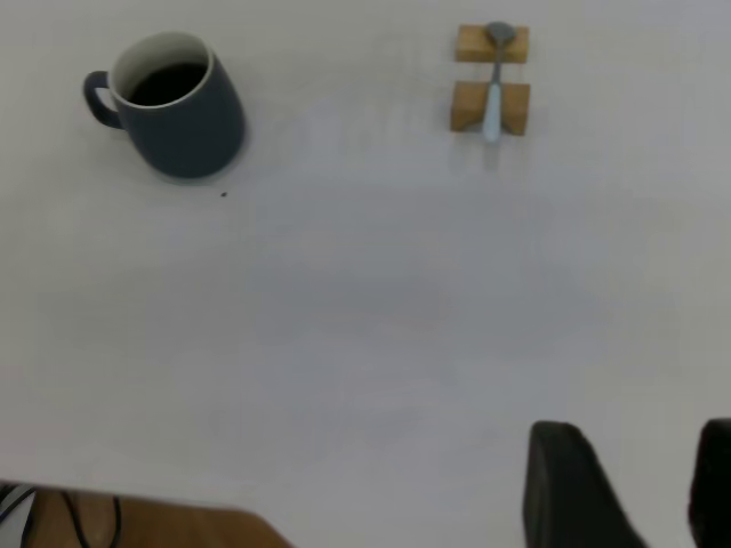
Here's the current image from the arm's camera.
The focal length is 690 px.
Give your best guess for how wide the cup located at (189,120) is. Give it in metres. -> 0.090
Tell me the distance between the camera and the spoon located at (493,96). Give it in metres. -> 0.541
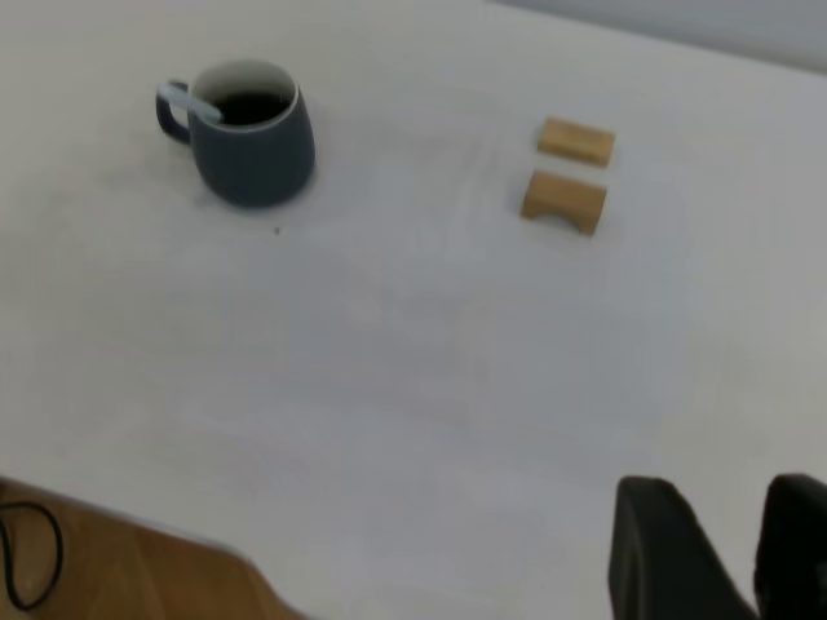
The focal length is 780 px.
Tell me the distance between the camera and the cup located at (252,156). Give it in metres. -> 0.576
